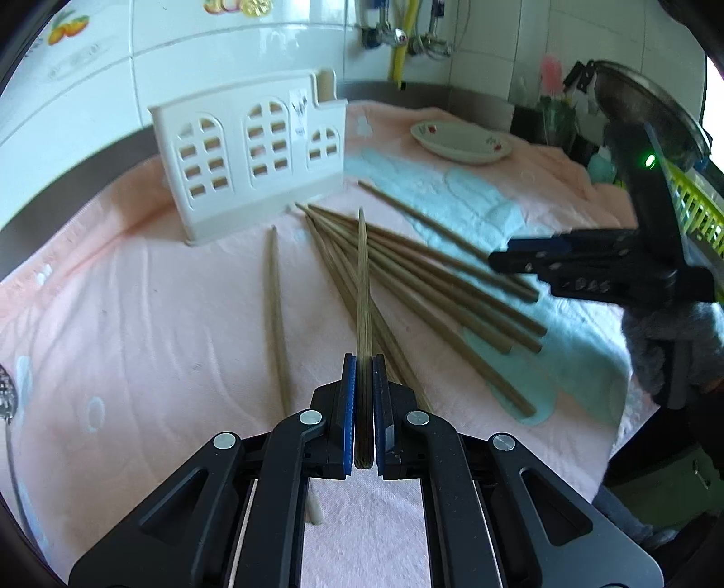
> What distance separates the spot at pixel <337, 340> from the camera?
172 mm.
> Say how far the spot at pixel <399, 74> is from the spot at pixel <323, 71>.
269 mm.
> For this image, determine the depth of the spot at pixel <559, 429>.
129 mm.
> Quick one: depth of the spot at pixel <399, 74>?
412 mm.
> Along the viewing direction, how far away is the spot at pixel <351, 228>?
248 mm.
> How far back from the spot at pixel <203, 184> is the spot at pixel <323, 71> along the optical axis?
35 mm.
